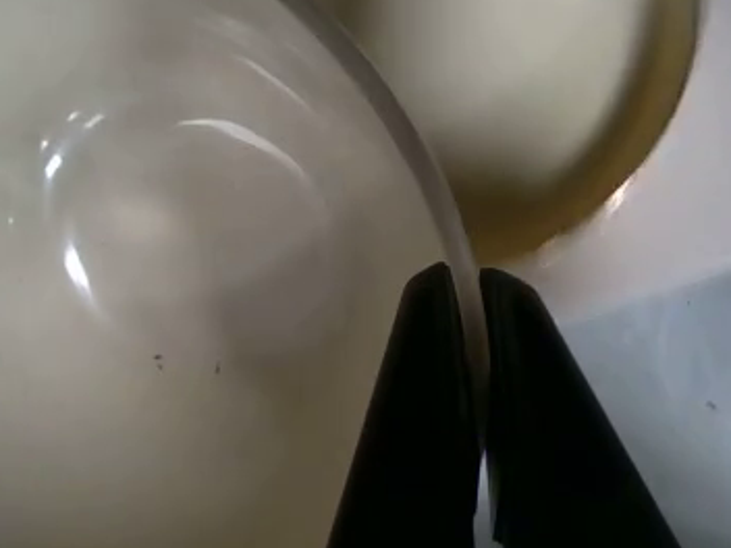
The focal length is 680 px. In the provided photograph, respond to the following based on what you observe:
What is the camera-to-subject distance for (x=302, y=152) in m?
0.167

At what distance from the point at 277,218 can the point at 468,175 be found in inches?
3.10

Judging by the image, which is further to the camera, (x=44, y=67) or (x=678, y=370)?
(x=678, y=370)

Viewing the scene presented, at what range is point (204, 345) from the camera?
0.188 meters

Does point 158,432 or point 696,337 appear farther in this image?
point 696,337

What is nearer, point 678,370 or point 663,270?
point 663,270

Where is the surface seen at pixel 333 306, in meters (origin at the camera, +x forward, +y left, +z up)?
(0.172, 0.008, -0.008)

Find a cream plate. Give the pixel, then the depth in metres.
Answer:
(590, 61), 0.211 metres

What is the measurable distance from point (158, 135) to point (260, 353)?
0.062 meters

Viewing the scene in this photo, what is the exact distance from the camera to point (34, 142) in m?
0.184

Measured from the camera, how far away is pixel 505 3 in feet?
0.728

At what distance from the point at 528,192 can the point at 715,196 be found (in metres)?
0.056

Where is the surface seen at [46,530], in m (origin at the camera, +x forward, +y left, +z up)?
(0.170, 0.077, -0.063)

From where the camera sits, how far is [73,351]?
0.191 m

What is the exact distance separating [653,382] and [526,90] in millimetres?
435

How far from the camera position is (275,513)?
0.549 feet

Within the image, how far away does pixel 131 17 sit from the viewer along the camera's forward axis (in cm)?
16.1

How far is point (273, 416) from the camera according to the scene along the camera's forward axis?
180mm
